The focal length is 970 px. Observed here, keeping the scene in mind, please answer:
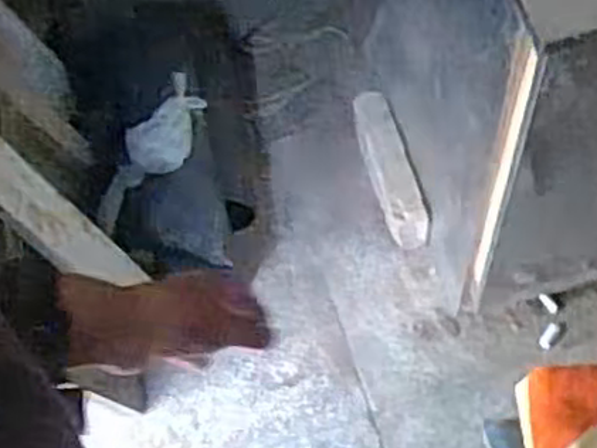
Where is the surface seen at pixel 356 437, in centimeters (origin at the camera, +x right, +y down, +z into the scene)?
(8.5, 31.2, 141.0)

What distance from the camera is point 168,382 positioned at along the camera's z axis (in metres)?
1.41

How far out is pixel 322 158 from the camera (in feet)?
5.13

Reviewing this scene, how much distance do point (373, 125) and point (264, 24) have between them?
0.29 meters

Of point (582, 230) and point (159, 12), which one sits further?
point (159, 12)

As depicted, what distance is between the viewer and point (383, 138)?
153.2 cm

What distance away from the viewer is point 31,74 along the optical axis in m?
1.46

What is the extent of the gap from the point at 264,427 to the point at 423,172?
0.46 m

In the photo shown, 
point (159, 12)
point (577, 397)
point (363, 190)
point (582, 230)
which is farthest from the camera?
point (159, 12)

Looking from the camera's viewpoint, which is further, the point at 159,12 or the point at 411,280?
the point at 159,12

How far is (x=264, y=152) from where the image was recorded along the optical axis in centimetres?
160.3

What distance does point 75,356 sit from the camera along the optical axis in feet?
1.83

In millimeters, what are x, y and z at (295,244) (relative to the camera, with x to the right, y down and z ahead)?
(-4, 32, 1516)

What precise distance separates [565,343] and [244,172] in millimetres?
569

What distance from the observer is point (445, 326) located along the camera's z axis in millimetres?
1447

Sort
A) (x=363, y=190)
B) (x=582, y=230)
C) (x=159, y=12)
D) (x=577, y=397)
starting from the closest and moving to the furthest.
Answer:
1. (x=577, y=397)
2. (x=582, y=230)
3. (x=363, y=190)
4. (x=159, y=12)

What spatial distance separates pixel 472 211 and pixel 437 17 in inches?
12.58

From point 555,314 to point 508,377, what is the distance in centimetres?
12.3

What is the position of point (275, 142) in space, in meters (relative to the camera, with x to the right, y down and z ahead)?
(-0.037, -0.134, 1.594)

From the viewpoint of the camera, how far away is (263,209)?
1.55 m

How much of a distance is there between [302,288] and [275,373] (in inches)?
5.51

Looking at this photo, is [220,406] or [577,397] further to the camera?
[220,406]

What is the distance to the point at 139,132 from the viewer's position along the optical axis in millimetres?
1419
